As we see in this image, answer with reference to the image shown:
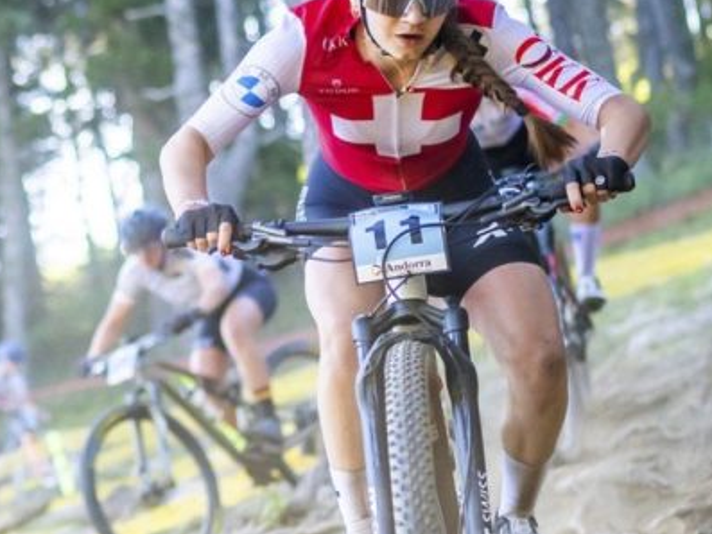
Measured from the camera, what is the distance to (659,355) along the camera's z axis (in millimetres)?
9004

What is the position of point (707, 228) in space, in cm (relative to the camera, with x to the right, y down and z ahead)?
(436, -48, 1722)

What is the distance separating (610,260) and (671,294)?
231 inches

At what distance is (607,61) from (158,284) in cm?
1885

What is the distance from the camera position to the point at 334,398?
4.43 metres

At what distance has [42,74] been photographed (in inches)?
1132

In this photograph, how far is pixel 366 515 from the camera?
172 inches

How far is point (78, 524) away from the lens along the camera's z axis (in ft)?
34.9

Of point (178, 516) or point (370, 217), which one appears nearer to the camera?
point (370, 217)

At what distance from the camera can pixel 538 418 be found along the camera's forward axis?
4.35 metres

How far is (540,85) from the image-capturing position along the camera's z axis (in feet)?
14.4

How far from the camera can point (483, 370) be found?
10.7m

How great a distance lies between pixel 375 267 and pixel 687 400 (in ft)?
12.8

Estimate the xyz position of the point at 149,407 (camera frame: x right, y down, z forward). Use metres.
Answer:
(-1.20, 0.82, 8.21)

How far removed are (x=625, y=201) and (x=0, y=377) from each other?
11524 mm

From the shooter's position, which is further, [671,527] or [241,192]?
[241,192]

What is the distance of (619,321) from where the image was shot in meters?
11.5

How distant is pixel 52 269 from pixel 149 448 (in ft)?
167

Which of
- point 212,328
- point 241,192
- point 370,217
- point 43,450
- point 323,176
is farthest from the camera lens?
point 241,192

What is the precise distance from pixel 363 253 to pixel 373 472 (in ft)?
2.03

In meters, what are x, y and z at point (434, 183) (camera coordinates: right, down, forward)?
(0.27, -0.28, 4.72)

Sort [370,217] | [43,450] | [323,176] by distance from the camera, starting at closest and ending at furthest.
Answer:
[370,217] < [323,176] < [43,450]
